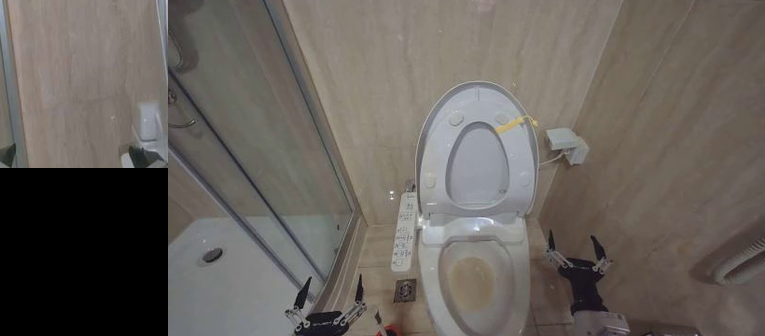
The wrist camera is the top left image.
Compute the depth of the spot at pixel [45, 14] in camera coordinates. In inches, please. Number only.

31.1

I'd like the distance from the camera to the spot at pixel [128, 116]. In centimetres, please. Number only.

79.8

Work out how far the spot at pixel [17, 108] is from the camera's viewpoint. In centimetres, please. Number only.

78.5

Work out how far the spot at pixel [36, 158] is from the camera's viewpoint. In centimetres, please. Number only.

80.0

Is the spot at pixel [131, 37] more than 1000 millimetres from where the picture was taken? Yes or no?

No

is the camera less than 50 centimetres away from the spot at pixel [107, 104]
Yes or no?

No

